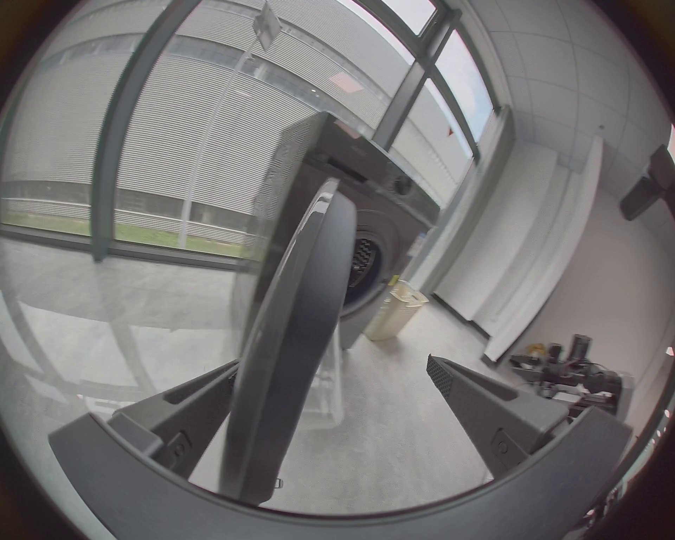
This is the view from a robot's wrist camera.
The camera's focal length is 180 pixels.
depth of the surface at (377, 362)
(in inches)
37.7 in

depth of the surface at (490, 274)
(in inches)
80.0 in

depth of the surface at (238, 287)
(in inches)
25.4 in

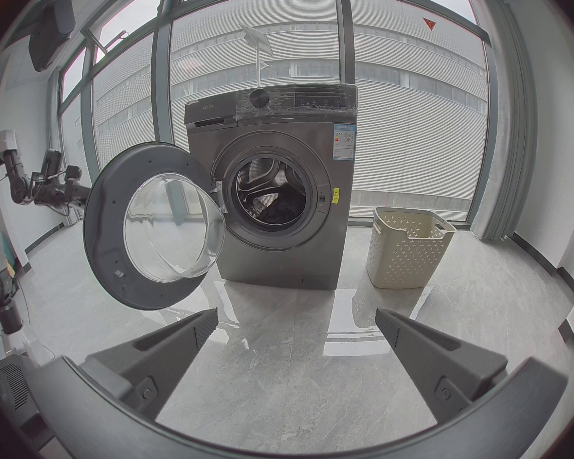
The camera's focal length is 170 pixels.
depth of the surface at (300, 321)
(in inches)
25.7 in

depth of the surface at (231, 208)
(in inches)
25.4 in

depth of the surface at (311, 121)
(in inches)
17.7 in

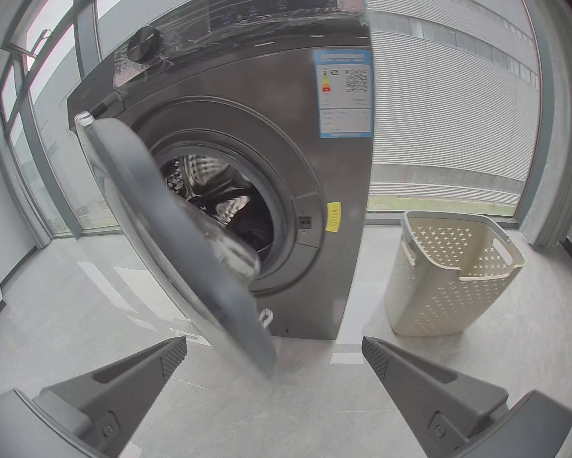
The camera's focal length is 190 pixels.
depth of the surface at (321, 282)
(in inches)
15.3 in

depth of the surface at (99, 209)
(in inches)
54.8 in

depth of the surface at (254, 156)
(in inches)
10.6 in

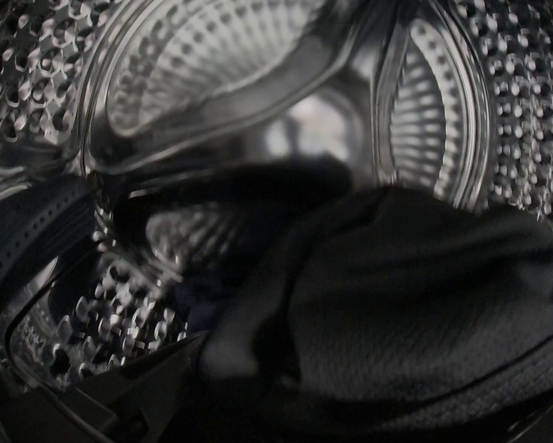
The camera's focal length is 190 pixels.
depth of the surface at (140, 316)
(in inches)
6.9 in

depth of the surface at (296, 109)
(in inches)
5.6 in

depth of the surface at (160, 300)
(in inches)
8.3 in

